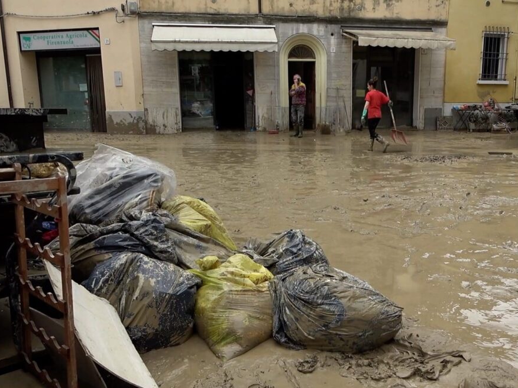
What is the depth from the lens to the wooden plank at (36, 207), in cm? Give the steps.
Edge pixels: (12, 201), (60, 201)
Real span across the line of sight ≈ 17.3 cm
Apparent span = 60 - 12 = 48 px
Focal length ≈ 500 px
Distance = focal length * real span / apparent span = 500 * 17.3 / 48 = 180.2 cm
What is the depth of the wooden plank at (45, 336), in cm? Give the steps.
Edge pixels: (20, 316), (69, 356)
Real span across the line of sight ≈ 24.8 cm
Apparent span = sqrt((69 - 20)^2 + (356 - 316)^2) = 63 px
Distance = focal length * real span / apparent span = 500 * 24.8 / 63 = 196.8 cm
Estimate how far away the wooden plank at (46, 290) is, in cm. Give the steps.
Edge pixels: (47, 278), (47, 314)
Real span across the line of sight ≈ 13.8 cm
Apparent span = 314 - 278 = 36 px
Distance = focal length * real span / apparent span = 500 * 13.8 / 36 = 191.7 cm
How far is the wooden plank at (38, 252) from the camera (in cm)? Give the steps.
Edge pixels: (16, 241), (66, 263)
Real span across the line of sight ≈ 20.4 cm
Apparent span = sqrt((66 - 16)^2 + (263 - 241)^2) = 55 px
Distance = focal length * real span / apparent span = 500 * 20.4 / 55 = 185.5 cm
